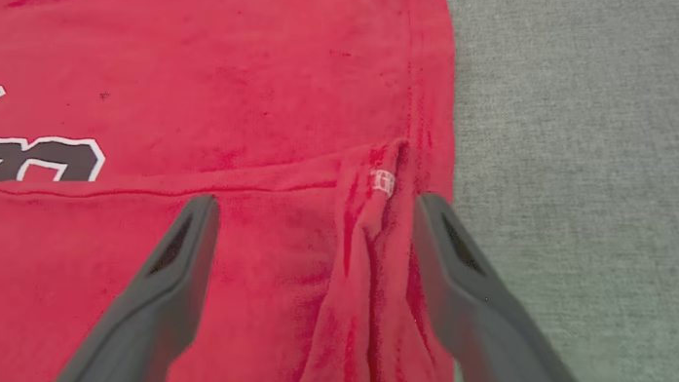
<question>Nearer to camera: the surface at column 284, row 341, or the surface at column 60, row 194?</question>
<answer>the surface at column 284, row 341</answer>
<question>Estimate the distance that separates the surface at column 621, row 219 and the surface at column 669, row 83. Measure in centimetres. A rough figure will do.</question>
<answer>around 6 cm</answer>
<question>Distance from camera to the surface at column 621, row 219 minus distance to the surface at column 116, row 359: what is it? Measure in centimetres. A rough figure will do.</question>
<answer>around 8 cm</answer>
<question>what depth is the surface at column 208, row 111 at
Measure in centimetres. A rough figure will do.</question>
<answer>around 20 cm</answer>
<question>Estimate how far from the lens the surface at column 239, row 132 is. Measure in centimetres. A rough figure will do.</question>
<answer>around 19 cm</answer>
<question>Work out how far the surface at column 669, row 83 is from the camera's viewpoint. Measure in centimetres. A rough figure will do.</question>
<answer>around 17 cm</answer>
